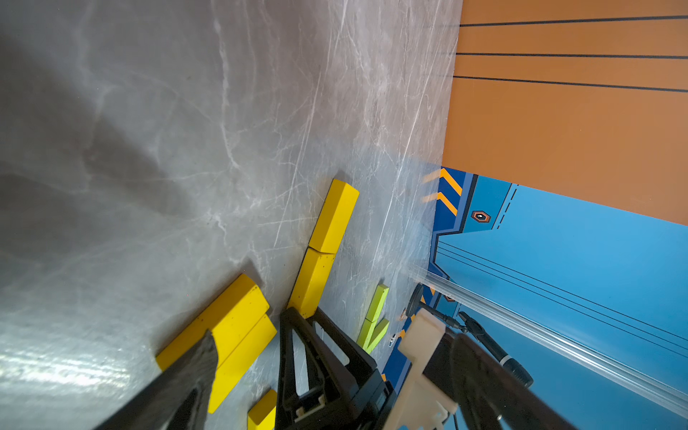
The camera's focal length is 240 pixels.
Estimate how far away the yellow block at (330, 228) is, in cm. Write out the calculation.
Physical size ≈ 6.0 cm
Opposite edges: (321, 252), (347, 184)
Apparent size = √((347 − 321)² + (252 − 184)²) = 73 px
Depth = focal length × physical size ÷ apparent size = 240 × 6.0 ÷ 73 = 19.7 cm
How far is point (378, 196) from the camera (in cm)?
30.8
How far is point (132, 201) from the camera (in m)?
0.098
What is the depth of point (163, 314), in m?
0.123
